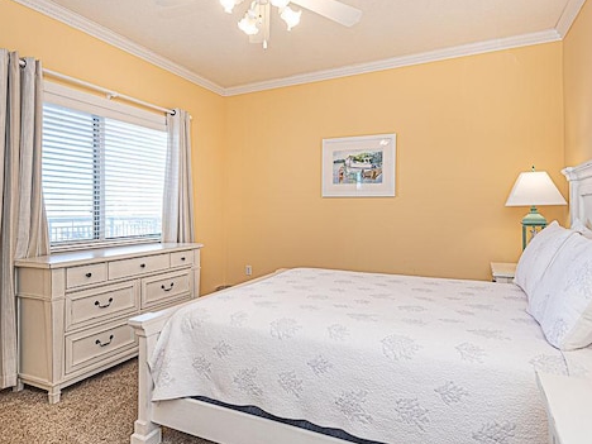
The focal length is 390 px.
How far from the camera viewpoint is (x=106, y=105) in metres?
3.16

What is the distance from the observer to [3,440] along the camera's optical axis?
1.97 m

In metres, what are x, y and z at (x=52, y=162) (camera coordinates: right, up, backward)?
(-1.77, 0.43, -2.79)

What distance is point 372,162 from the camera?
3901 mm

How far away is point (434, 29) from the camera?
311 centimetres

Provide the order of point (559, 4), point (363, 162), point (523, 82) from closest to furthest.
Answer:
point (559, 4), point (523, 82), point (363, 162)

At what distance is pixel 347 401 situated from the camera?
4.85 feet

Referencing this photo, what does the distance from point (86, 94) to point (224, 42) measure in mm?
1209

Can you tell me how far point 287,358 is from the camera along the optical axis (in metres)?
1.59

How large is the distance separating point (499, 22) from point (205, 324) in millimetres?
3099

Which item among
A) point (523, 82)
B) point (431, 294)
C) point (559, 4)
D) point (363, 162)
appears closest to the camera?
point (431, 294)

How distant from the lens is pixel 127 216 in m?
3.48

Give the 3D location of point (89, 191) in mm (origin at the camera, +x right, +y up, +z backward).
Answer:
(-1665, 247, -3110)

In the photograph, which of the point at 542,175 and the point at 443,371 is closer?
the point at 443,371

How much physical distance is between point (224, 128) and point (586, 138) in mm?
3544

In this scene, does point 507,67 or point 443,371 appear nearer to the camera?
point 443,371

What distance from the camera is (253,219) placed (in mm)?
4541

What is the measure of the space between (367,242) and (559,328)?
2604 millimetres

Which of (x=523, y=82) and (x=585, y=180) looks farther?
(x=523, y=82)

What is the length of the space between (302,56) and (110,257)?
96.3 inches

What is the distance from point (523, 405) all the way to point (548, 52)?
312 centimetres

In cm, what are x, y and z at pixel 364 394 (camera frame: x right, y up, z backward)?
(25, -62, -145)

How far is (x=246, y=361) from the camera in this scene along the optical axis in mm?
1663
